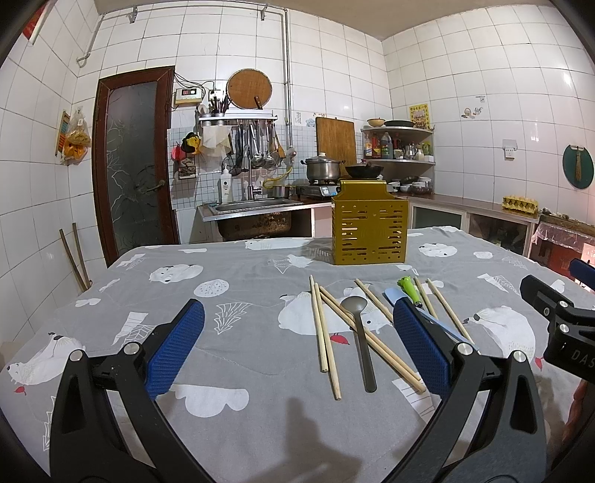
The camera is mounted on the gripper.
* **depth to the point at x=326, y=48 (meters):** 1.695
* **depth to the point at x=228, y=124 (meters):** 1.449
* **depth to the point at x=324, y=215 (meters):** 1.413
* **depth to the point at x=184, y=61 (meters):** 1.213
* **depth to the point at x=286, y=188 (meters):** 1.698
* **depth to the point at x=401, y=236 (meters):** 0.432
